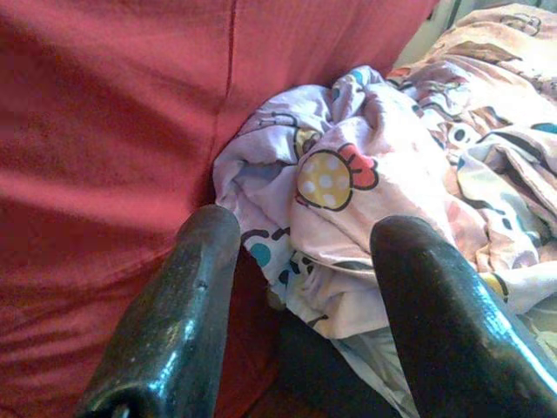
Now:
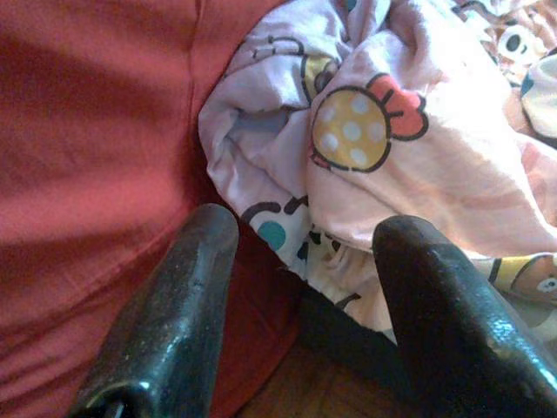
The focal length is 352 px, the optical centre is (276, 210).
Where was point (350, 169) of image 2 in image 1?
[322, 207]
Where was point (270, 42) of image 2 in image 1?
[273, 116]
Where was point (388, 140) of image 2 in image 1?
[351, 189]
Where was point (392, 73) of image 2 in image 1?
[357, 144]
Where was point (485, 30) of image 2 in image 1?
[438, 123]
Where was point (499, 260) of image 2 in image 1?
hidden
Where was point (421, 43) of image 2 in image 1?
[380, 126]
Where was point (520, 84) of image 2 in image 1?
[457, 164]
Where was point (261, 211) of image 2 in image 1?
[254, 235]
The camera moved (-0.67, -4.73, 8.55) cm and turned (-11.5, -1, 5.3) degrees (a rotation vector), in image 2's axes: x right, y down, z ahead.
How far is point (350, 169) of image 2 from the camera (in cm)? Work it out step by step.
Same point in image 1: (322, 207)
Lens distortion: small
Corrected for the turn = (322, 207) rotated by (11.5, 1, -5.3) degrees = (326, 131)
Parallax in y = 131 - 169 = -38 px
Pixels from centre = 131 - 210 = -79 px
Depth = (focal length * move down - pixels from centre * move ahead) / parallax = (352 * (-4.73) - (-79) * 8.55) / (-38) = (-1664.96 - (-675.45)) / (-38) = -989.51 / (-38) = 26.0 cm
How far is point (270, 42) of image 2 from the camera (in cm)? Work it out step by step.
Same point in image 1: (273, 116)
Lens distortion: small
Corrected for the turn = (273, 116) rotated by (11.5, 1, -5.3) degrees = (266, 35)
Parallax in y = 35 - 42 = -7 px, too small to triangulate
Depth: about 30.5 cm
